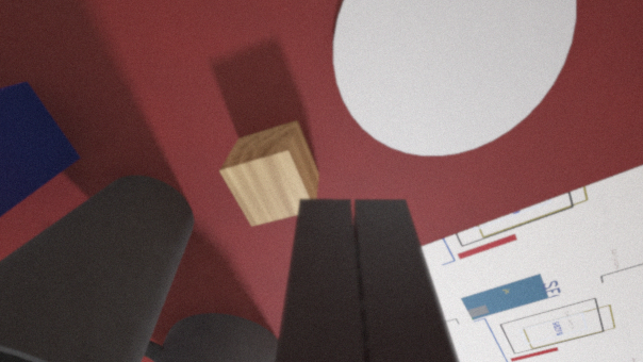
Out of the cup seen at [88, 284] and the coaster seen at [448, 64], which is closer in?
The cup.
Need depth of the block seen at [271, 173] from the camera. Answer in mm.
Roughly 145 mm.
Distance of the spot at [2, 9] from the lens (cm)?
Roughly 14.6 cm.
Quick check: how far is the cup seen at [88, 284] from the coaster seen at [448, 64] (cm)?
Roughly 16.2 cm.
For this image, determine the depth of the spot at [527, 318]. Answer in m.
Roughly 0.233 m.
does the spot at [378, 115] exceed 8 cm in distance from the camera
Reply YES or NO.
YES.
